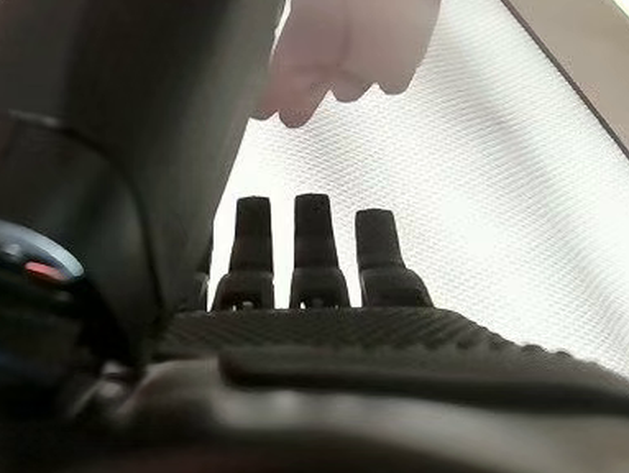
For this image, determine the depth of pixel <447, 138>. Reply in plain English.
Close to 32 centimeters.

Tell me the distance between pixel <437, 158> and pixel <306, 155>. Reply in plain English.
That's roughly 8 centimeters.

From the camera, how far is pixel <306, 155>? Reply in plain English.
Depth: 31 centimeters.

Is pixel <365, 59> more than 20 centimeters from where the picture was taken?
yes

Need depth of pixel <567, 301> from the camera. Reply in plain English.
The camera is 31 centimeters from pixel <567, 301>.

Report the depth value at pixel <437, 158>. Reply in plain English.
It's 31 centimeters away.

how far is pixel <365, 59> from pixel <468, 286> in real life
Reply in plain English.
Straight line: 15 centimeters.

